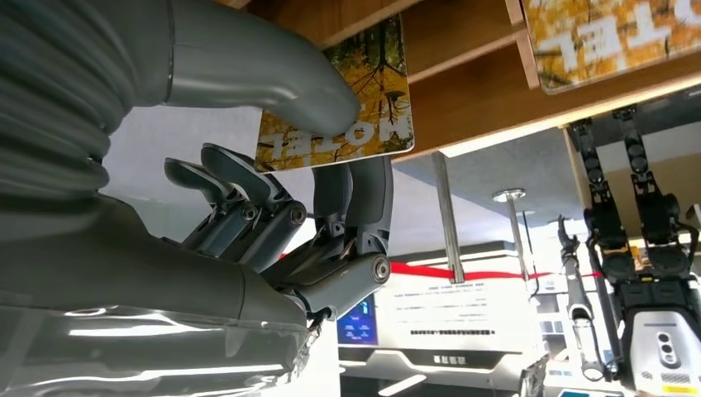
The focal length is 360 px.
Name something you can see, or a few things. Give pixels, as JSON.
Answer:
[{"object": "card", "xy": [380, 89]}]

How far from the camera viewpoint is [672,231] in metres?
1.543
